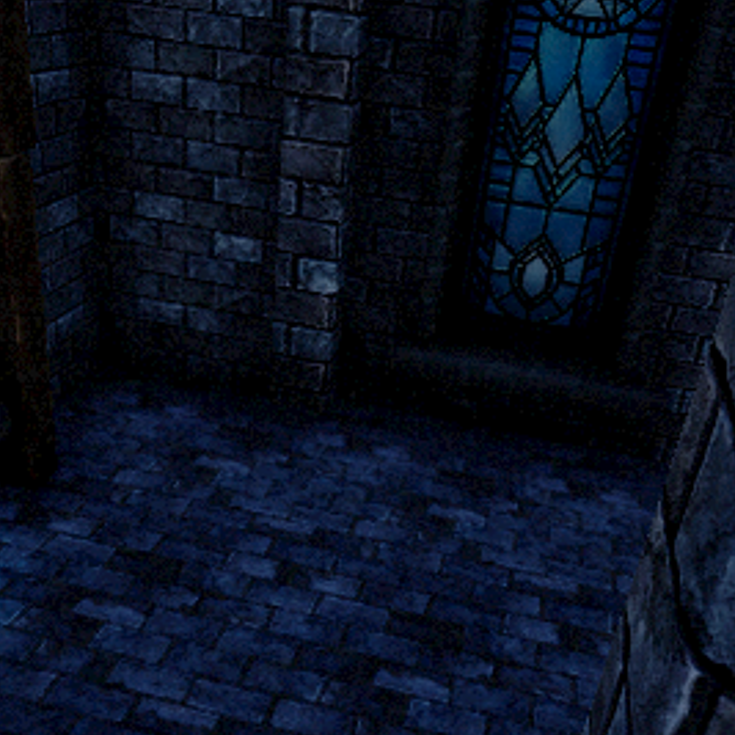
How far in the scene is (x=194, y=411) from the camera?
20.1 feet

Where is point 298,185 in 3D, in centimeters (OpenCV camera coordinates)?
(-43, -112, 571)

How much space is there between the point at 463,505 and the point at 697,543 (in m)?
4.54

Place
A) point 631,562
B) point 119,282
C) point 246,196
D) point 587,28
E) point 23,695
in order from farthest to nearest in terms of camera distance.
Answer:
1. point 119,282
2. point 246,196
3. point 587,28
4. point 631,562
5. point 23,695

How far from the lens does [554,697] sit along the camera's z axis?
13.0 feet

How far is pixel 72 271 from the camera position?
5.96 m

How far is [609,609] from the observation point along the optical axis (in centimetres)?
458

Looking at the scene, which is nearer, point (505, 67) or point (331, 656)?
point (331, 656)

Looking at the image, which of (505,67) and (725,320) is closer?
(725,320)

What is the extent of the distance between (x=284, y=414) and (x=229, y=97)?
2.09 metres

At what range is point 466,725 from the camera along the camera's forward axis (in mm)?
3744

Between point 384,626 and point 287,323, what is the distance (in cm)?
248

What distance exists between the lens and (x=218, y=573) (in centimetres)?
454

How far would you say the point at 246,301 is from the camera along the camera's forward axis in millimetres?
6178

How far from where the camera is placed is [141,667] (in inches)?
153

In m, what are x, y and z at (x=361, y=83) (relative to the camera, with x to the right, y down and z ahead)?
(-0.03, -1.71, 5.62)

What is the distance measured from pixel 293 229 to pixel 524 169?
155 centimetres

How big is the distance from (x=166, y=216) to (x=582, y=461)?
3.28 metres

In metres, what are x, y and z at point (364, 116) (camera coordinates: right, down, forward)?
(-0.01, -1.54, 5.73)

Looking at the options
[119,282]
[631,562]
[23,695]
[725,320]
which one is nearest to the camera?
[725,320]

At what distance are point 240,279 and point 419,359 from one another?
4.40 ft

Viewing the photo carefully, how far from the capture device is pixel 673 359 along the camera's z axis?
5.85 metres

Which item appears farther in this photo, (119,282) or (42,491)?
(119,282)
